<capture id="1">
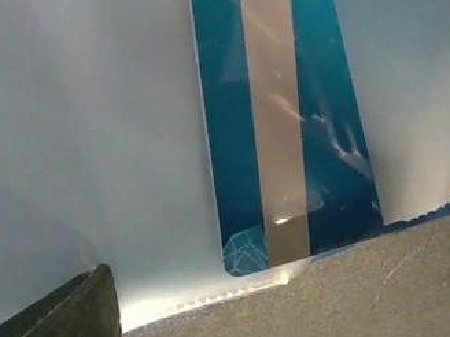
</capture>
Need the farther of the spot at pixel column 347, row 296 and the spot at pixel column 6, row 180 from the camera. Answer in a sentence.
The spot at pixel column 347, row 296 is the farther one.

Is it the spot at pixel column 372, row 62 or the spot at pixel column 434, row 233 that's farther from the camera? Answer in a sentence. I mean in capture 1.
That's the spot at pixel column 434, row 233.

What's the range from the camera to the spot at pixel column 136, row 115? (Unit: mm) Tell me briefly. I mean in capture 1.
About 91 mm from the camera.

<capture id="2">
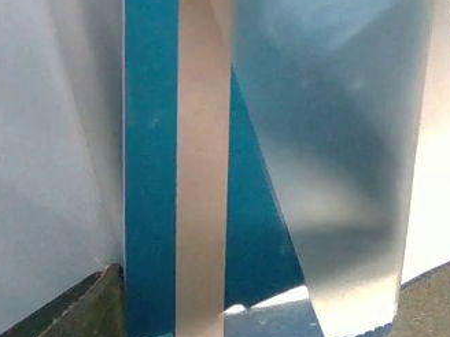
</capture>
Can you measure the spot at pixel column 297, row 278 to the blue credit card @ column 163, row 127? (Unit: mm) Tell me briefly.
Estimated: 39 mm.

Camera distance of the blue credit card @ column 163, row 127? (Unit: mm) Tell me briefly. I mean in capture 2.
89 mm, roughly.

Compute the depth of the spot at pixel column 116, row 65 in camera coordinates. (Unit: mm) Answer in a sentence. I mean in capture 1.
Its depth is about 88 mm.

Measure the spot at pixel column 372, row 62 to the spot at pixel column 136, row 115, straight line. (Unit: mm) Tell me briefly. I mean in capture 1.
Around 44 mm, point to point.

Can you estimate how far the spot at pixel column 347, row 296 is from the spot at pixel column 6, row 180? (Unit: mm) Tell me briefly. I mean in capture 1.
Looks like 80 mm.

